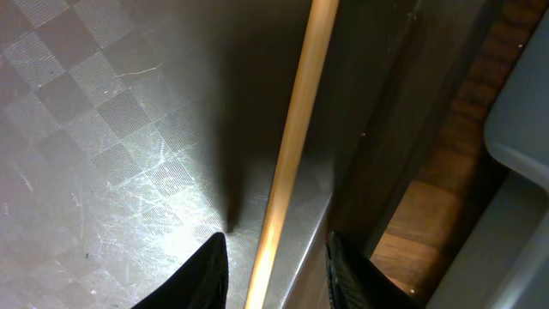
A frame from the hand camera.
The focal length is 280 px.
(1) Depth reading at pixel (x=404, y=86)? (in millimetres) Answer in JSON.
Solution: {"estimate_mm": 89}
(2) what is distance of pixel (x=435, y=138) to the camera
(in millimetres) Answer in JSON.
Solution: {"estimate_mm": 97}
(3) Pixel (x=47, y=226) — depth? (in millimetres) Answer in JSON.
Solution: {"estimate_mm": 100}
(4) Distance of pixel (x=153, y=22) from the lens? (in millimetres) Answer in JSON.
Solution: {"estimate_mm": 79}
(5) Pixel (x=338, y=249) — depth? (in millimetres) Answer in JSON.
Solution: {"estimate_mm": 79}
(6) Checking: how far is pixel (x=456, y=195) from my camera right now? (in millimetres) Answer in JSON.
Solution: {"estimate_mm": 106}
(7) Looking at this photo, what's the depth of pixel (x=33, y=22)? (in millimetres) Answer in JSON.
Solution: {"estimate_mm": 77}
